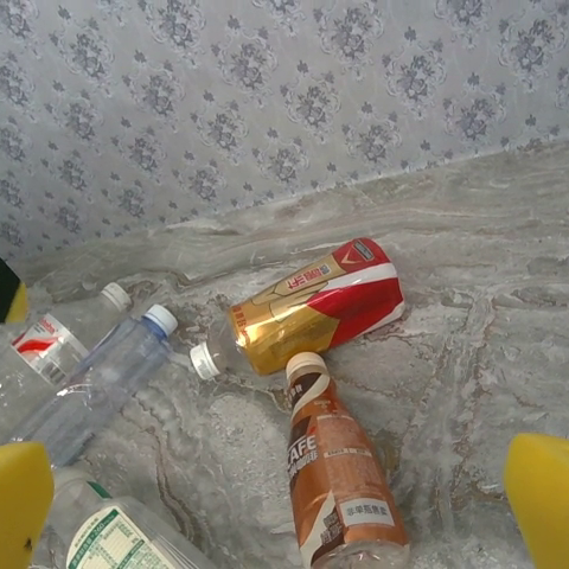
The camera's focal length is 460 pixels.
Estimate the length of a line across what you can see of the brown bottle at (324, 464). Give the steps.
Real size: about 5.4 cm
Edge pixels: (288, 471), (376, 456)
Size in pixels = sqrt((376 - 288)^2 + (471 - 456)^2) = 89 px
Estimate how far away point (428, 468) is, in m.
0.307
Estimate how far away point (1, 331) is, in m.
0.606
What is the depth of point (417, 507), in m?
0.292
